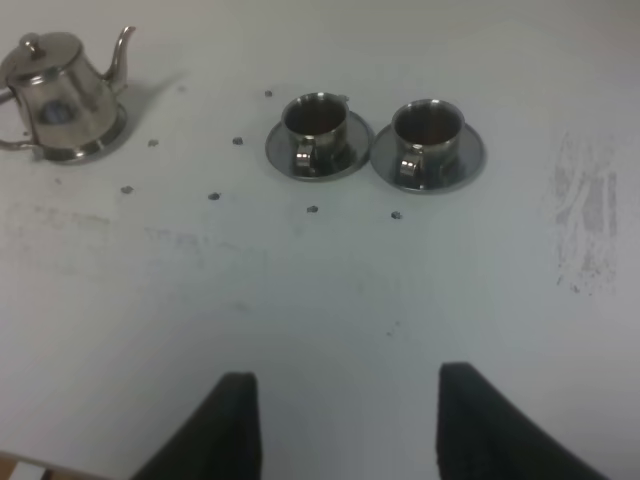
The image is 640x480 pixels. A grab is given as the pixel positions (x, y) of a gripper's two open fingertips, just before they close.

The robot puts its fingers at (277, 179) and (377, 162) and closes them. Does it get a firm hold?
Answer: No

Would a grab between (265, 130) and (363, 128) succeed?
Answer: Yes

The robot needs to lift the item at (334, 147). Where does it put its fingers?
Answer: [[266, 151], [363, 136]]

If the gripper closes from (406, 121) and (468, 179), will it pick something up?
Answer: Yes

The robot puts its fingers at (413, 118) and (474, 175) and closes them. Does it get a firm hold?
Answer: Yes

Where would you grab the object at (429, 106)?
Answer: [[369, 153], [478, 153]]

